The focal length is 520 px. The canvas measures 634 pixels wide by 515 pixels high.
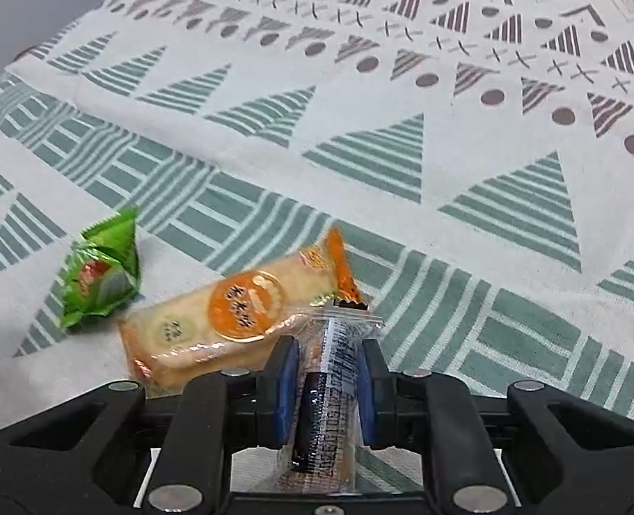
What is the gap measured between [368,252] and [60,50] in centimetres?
41.5

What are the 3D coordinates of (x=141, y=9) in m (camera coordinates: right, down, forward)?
(-0.187, -0.258, 0.480)

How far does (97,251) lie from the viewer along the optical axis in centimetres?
23.2

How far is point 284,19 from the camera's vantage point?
413 mm

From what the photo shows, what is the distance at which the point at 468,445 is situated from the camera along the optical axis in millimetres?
71

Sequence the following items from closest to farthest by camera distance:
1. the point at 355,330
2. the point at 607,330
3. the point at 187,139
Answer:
the point at 355,330, the point at 607,330, the point at 187,139

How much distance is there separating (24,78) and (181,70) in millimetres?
190

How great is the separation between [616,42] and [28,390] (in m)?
0.445

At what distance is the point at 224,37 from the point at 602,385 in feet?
1.237

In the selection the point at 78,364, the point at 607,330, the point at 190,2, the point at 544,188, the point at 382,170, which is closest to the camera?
the point at 607,330

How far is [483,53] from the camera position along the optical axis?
334 millimetres

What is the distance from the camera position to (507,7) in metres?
0.382

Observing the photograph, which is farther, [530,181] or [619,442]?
[530,181]

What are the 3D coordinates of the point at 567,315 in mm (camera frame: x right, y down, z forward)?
(102, 25, 194)

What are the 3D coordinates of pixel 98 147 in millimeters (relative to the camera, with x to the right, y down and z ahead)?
(-153, -75, 335)

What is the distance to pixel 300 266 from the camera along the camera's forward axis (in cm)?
20.5

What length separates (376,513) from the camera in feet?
0.187

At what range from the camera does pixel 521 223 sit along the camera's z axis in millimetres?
228

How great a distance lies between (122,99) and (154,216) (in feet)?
0.474

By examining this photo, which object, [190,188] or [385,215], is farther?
[190,188]

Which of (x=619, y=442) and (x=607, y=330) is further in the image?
(x=607, y=330)

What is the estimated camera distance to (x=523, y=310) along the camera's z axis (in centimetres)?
19.9

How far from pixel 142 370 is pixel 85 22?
18.11 inches
